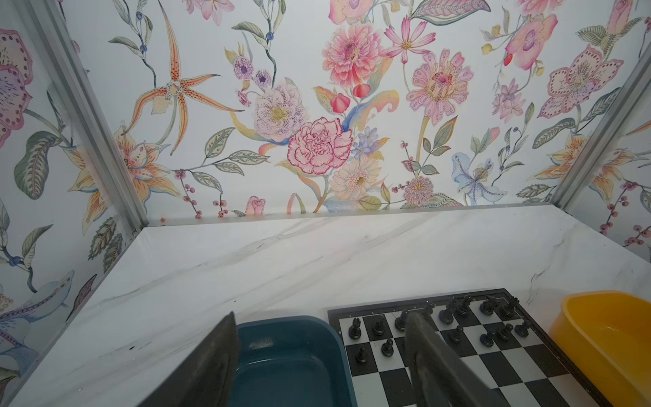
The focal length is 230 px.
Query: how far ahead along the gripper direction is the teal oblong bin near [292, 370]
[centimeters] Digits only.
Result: 11.2
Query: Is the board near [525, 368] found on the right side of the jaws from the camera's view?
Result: yep
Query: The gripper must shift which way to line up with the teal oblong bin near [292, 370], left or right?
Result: left
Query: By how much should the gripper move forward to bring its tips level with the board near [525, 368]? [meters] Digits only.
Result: 0.110
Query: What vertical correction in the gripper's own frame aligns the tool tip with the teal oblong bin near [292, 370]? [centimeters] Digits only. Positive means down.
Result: 23.7
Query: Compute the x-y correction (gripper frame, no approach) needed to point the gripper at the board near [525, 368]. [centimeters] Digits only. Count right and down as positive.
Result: (27.0, 23.4)
